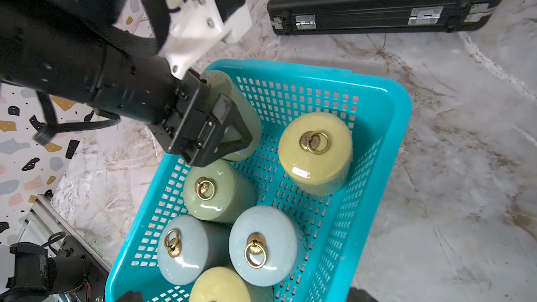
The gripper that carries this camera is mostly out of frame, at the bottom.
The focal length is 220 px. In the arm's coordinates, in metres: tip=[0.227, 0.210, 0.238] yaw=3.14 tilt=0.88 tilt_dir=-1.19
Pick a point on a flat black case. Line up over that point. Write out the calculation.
Flat black case: at (376, 7)
Spot straight below the gripper: (314, 273)
Error right in the picture ≈ 0.118 m
Error up in the picture ≈ 0.326 m
Picture right, in the arm's axes = (cos(yaw), sin(yaw)) = (cos(3.14), sin(3.14)) = (-1.000, 0.002)
Picture up, in the arm's axes = (-sin(yaw), cos(yaw)) = (-0.002, -1.000)
Move = error right × picture right + error up × picture up = 0.118 × (-1.000, 0.002) + 0.326 × (-0.002, -1.000) = (-0.119, -0.326) m
New position = tip + move = (0.227, 0.210) + (-0.119, -0.326) = (0.108, -0.116) m
Length of the move = √((-0.119)² + (-0.326)²) = 0.347 m
Lined up before the move (within 0.02 m)? 0.347 ≥ 0.02, so no
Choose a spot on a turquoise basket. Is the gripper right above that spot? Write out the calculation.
Turquoise basket: at (400, 97)
Spot straight below the gripper: (314, 273)
Error right in the picture ≈ 0.105 m
Error up in the picture ≈ 0.152 m
Picture right, in the arm's axes = (cos(yaw), sin(yaw)) = (cos(3.14), sin(3.14)) = (-1.000, 0.002)
Picture up, in the arm's axes = (-sin(yaw), cos(yaw)) = (-0.002, -1.000)
Move = error right × picture right + error up × picture up = 0.105 × (-1.000, 0.002) + 0.152 × (-0.002, -1.000) = (-0.105, -0.152) m
New position = tip + move = (0.227, 0.210) + (-0.105, -0.152) = (0.122, 0.058) m
Length of the move = √((-0.105)² + (-0.152)²) = 0.185 m
Lined up (within 0.02 m)? 0.185 ≥ 0.02, so no
